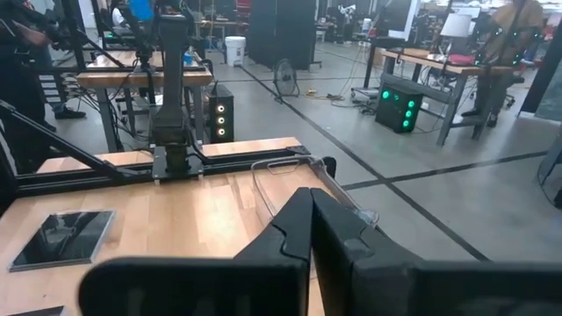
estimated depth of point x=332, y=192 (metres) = 0.726
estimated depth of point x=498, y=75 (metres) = 3.298
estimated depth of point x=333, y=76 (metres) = 5.565
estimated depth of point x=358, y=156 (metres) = 2.933
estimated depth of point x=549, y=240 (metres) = 1.968
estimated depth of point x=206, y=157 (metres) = 0.804
